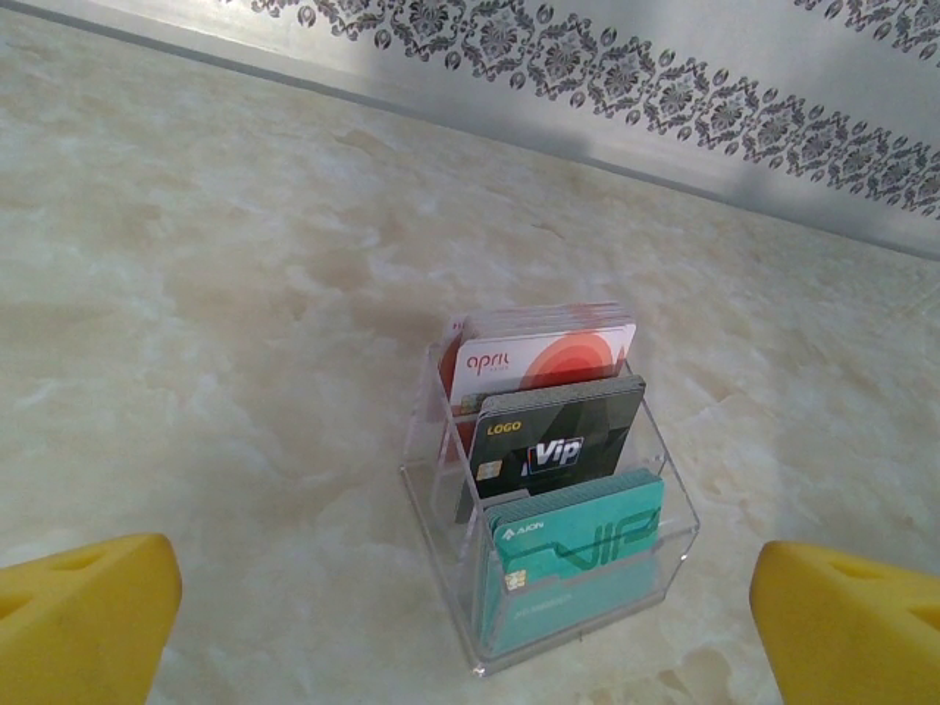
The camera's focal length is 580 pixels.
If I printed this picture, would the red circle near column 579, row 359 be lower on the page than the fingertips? no
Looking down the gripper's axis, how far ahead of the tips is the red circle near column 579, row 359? 159 mm
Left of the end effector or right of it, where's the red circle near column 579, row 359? right
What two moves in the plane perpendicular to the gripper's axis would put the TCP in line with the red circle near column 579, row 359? right: 50 mm / down: 40 mm
